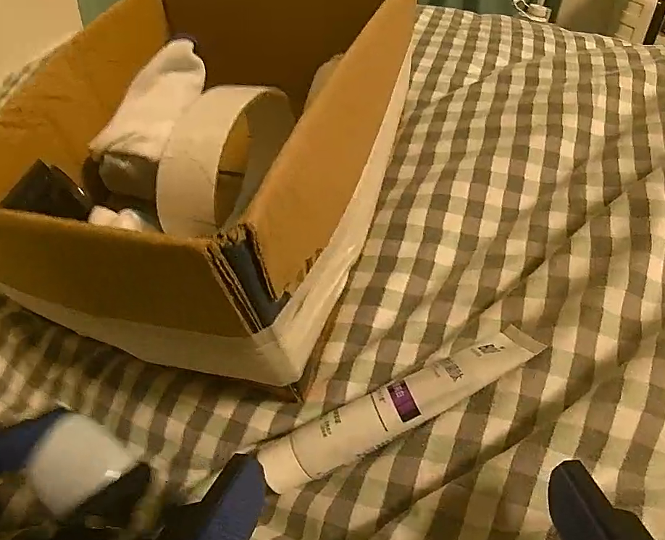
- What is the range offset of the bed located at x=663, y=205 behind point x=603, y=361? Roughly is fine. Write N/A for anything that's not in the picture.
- about 2 centimetres
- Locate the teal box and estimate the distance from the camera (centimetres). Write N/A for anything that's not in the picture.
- N/A
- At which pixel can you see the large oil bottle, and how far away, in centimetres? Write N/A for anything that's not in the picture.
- N/A
